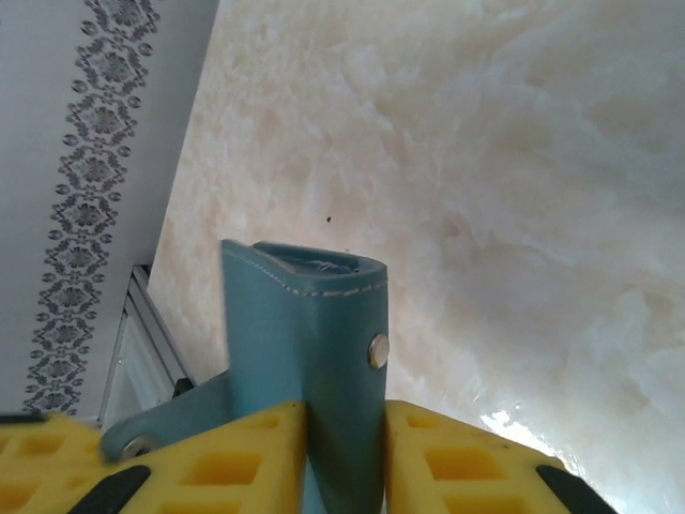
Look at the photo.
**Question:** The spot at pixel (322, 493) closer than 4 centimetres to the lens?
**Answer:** no

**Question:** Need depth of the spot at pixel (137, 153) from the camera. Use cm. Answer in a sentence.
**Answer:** In camera coordinates, the spot at pixel (137, 153) has a depth of 51.3 centimetres.

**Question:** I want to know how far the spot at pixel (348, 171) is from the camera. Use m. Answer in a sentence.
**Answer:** The depth of the spot at pixel (348, 171) is 0.282 metres.

